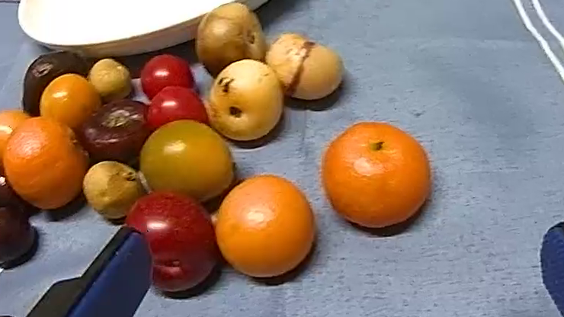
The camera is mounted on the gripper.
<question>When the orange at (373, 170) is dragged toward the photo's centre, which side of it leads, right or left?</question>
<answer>left</answer>
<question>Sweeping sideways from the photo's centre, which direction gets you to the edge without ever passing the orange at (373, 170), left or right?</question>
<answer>left</answer>
